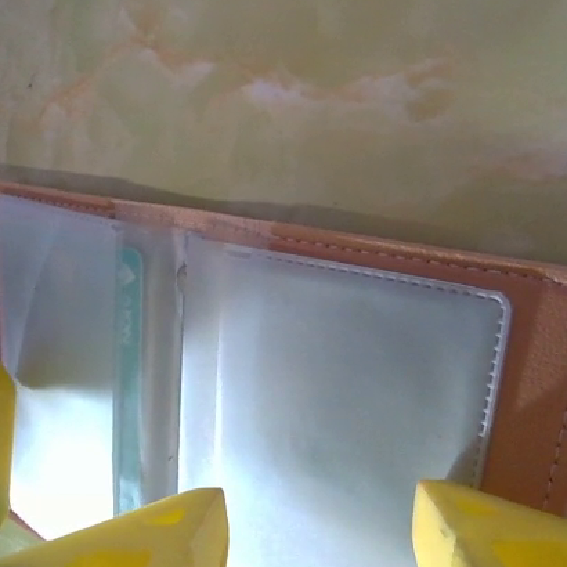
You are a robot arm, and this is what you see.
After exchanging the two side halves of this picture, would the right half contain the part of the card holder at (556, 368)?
No

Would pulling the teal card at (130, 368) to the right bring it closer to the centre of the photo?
Yes

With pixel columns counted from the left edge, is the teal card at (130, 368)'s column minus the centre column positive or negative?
Negative

